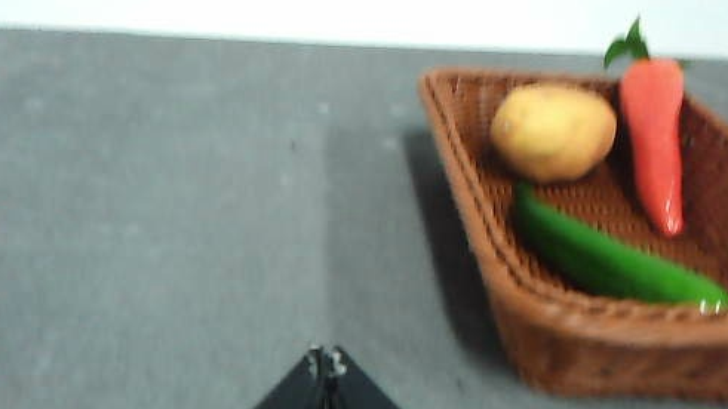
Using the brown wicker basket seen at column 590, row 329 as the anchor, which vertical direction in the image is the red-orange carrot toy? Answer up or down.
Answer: up
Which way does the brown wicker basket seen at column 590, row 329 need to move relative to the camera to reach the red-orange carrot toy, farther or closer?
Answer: farther
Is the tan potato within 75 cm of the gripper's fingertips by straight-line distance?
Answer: Yes
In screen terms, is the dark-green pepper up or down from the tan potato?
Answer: down
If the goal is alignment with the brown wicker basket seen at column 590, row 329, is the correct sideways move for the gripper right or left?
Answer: right
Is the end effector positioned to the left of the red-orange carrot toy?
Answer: Yes
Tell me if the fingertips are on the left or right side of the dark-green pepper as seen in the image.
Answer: left
